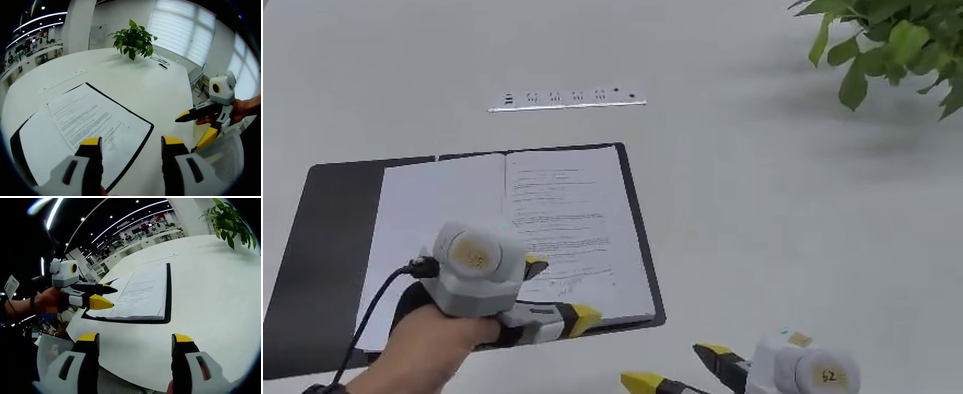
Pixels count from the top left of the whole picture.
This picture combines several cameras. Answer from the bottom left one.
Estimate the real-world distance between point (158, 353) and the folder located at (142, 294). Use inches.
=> ~7.7 in
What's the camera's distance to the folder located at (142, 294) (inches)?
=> ~11.4 in
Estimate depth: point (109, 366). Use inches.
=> ~6.2 in
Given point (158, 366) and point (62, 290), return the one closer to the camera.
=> Point (158, 366)
